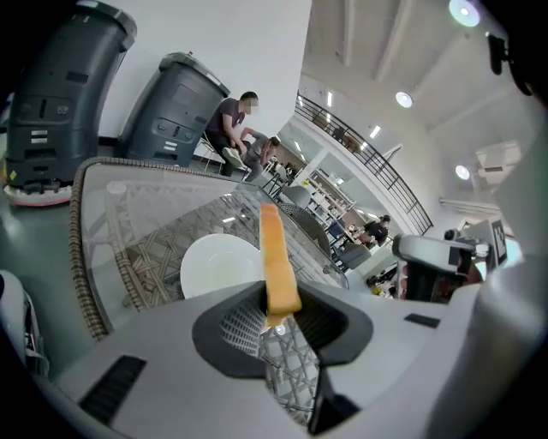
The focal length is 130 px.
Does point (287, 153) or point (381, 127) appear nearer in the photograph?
point (381, 127)

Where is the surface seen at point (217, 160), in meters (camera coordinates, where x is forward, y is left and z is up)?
(2.204, 1.102, 1.091)

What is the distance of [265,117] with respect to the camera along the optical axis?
2.200 m

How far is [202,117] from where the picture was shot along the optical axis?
771 millimetres

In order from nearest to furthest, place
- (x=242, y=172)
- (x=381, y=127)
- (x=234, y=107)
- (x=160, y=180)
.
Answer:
(x=160, y=180) < (x=234, y=107) < (x=242, y=172) < (x=381, y=127)

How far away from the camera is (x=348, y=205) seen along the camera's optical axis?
4.607 m

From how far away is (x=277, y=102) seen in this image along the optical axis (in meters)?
2.040

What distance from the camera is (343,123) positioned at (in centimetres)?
397.5

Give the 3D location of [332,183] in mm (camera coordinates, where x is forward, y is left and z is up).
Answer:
(4781, -2270, 1367)

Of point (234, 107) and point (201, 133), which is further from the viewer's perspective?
point (234, 107)

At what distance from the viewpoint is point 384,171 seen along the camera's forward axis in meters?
3.926

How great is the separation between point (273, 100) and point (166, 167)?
2708 millimetres

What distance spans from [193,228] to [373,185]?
5193mm

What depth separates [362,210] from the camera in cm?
563.6

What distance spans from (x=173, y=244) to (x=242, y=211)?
0.723 ft

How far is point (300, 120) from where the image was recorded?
417.5cm

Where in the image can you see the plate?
(214,267)

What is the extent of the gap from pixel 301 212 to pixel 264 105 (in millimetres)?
2233
